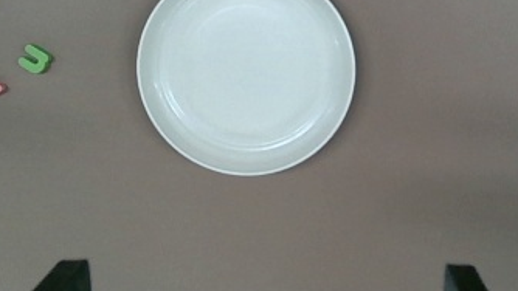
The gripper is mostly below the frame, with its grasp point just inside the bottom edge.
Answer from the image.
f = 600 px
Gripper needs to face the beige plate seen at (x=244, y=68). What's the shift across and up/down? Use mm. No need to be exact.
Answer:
left 50 mm / up 4 mm
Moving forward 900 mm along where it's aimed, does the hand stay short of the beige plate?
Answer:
nope
